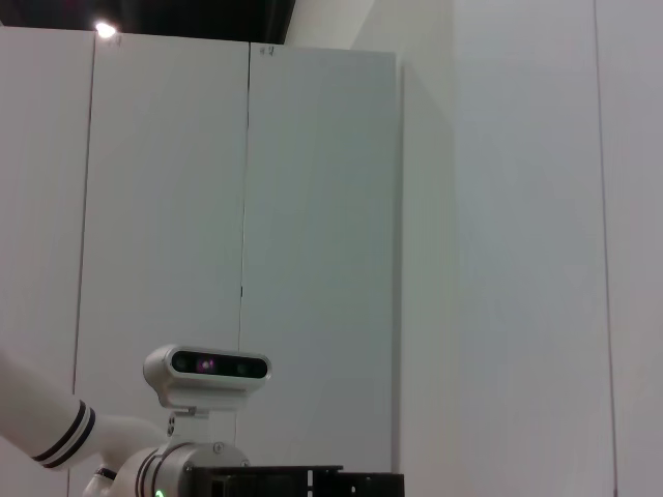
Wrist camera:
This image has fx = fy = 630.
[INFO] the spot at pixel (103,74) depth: 57.5 inches
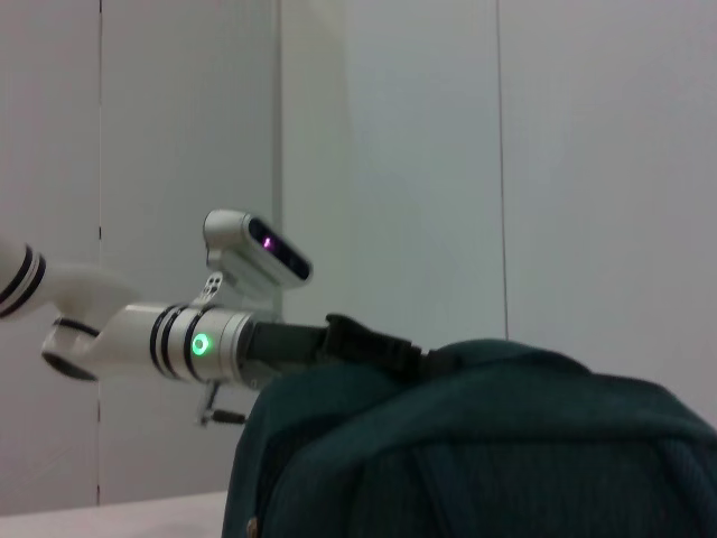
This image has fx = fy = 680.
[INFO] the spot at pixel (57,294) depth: 19.7 inches
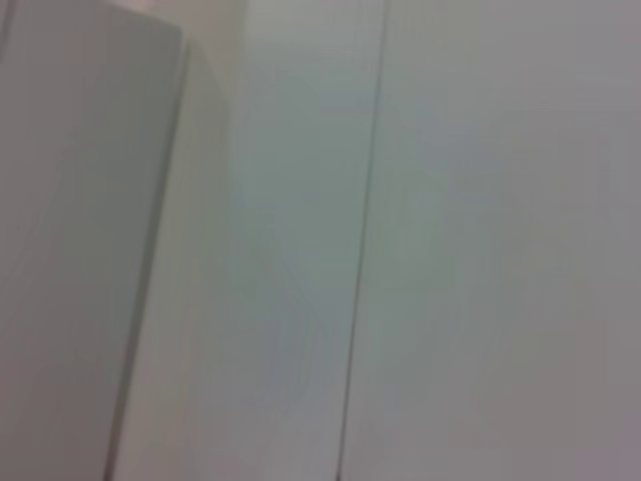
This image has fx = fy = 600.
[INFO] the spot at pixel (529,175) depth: 20.9 inches
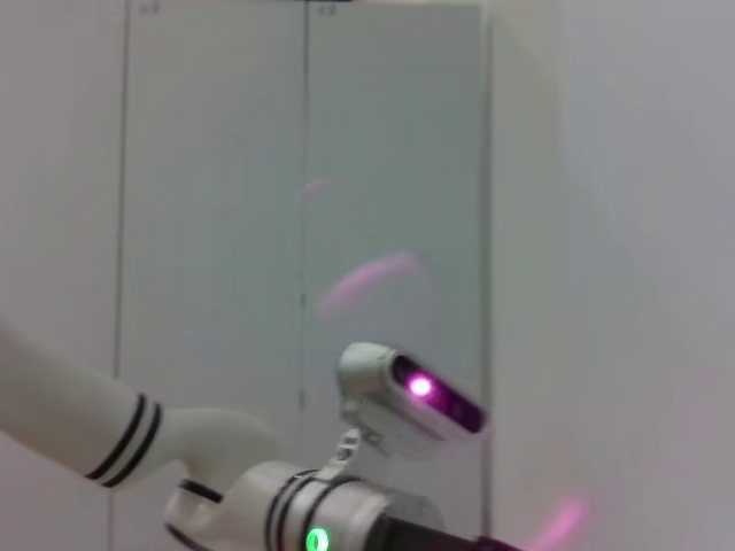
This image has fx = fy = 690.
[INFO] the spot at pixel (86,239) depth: 53.2 inches
